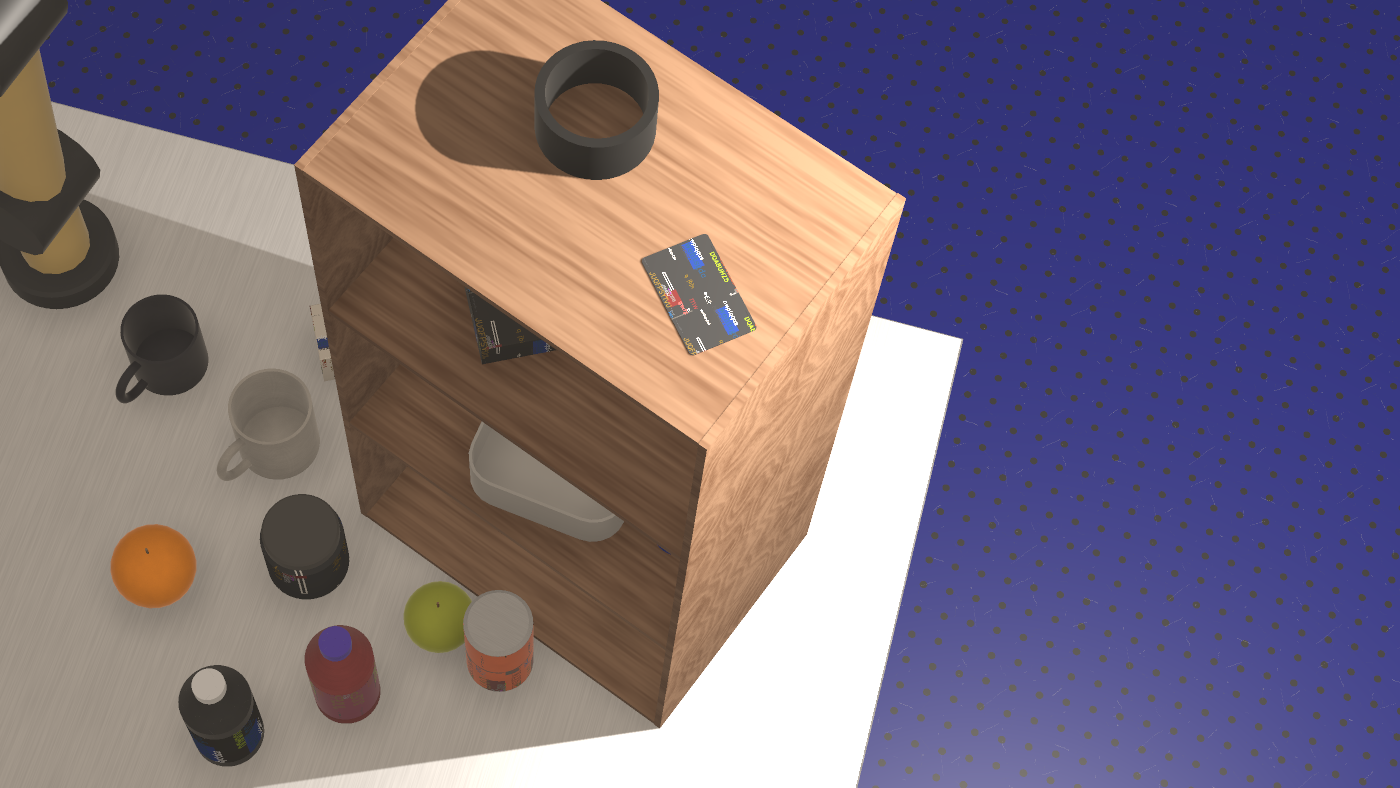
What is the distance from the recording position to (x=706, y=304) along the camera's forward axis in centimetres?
171.0

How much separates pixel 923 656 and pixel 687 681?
88.5 centimetres

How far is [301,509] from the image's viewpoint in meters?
2.283

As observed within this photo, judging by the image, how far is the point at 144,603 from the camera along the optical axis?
228.8 cm

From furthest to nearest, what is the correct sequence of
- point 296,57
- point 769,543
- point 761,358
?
point 296,57, point 769,543, point 761,358

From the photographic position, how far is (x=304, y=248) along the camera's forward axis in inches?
98.57

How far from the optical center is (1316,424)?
3.286 meters

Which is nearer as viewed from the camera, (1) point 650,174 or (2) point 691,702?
(1) point 650,174

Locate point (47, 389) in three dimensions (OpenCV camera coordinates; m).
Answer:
(-0.671, -0.005, 2.420)

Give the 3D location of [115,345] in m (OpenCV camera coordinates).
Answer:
(-0.607, -0.050, 2.445)

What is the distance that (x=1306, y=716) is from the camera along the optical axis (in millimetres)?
3111

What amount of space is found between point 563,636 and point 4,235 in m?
0.685

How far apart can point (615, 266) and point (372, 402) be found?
52.4cm

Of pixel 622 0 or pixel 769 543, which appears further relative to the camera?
pixel 622 0

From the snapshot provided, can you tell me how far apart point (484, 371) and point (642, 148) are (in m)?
0.290

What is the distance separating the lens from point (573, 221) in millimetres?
1732

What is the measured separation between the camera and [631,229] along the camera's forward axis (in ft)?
5.682
